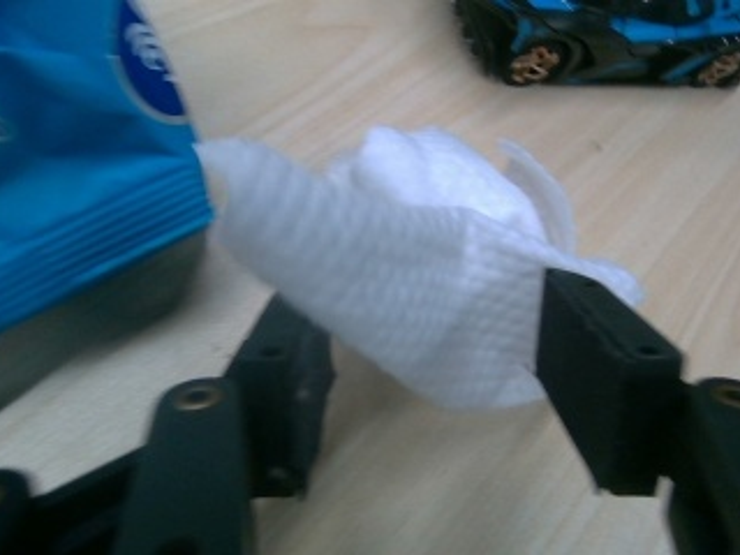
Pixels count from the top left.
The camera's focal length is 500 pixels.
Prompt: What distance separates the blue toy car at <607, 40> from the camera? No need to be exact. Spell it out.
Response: Seven inches.

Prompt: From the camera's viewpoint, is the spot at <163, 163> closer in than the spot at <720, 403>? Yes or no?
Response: No.

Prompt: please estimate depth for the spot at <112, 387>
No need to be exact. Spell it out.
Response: Five inches.

